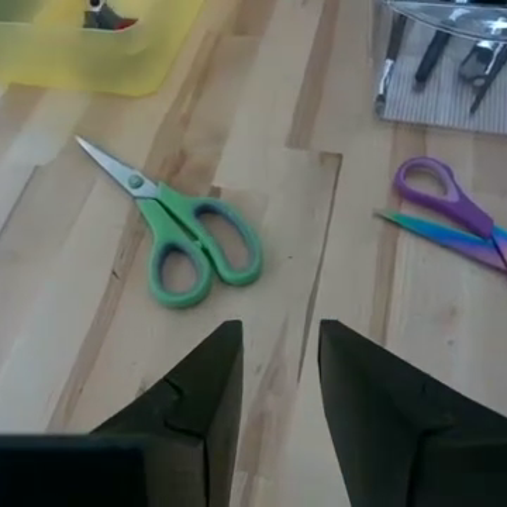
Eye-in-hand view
Along the gripper's pointing direction, the green scissors lies ahead of the fingertips by 20.3 cm.
To reach the green scissors, the hand has to go left.
